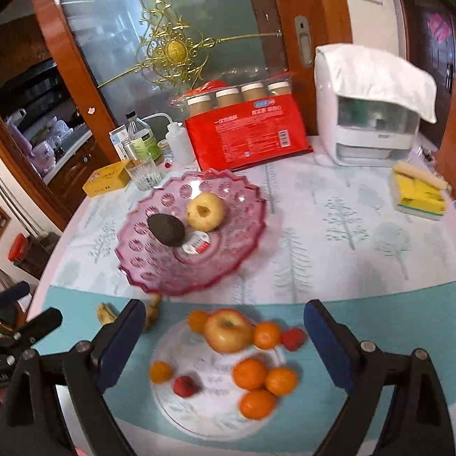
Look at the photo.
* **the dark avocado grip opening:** 54mm.
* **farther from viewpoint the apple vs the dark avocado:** The dark avocado.
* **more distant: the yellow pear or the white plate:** The yellow pear.
